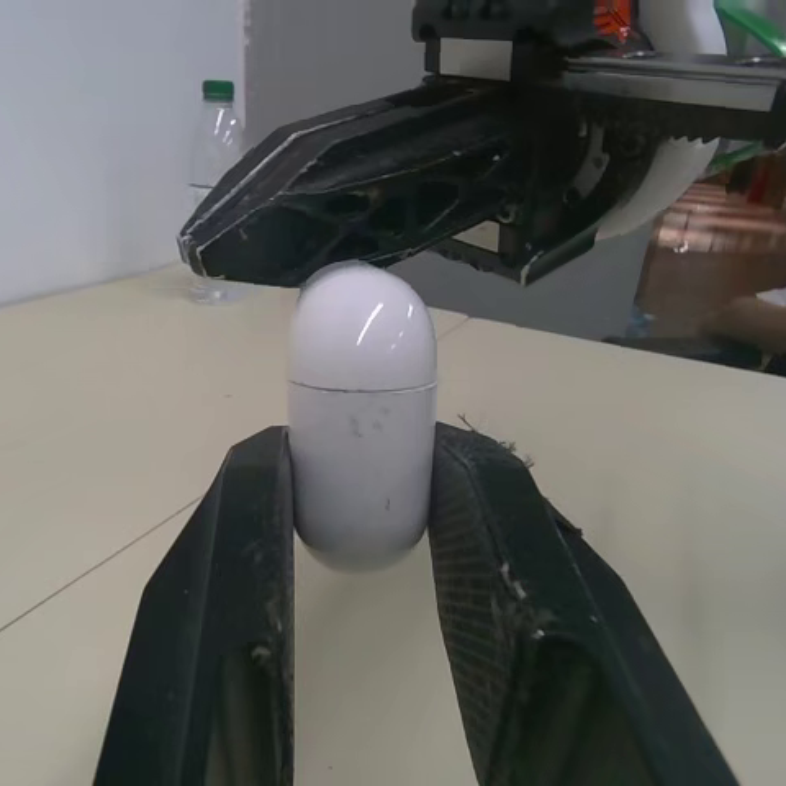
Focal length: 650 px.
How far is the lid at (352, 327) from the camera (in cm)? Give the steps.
Actual size ≈ 1.9 cm
Endpoints: (292, 327), (433, 327)
Size in pixels = 433 − 292 = 141 px
Distance from the camera = focal length × actual size ÷ size in pixels = 650 × 1.9 ÷ 141 = 8.8 cm
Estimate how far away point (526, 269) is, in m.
0.139
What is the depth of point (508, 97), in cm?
12.1
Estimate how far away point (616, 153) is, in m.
0.132
